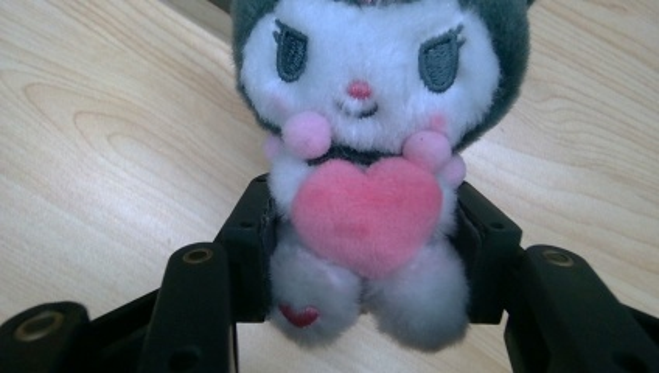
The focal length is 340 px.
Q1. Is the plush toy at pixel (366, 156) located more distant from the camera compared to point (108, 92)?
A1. No

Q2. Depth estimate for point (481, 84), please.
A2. About 5.9 centimetres from the camera.

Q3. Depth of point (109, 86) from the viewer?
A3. Around 18.3 centimetres.

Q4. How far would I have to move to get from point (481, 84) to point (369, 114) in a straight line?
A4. Somewhere around 2.0 centimetres.

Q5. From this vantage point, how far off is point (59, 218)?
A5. It's 17.9 centimetres away.

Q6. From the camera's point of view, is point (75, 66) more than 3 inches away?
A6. Yes

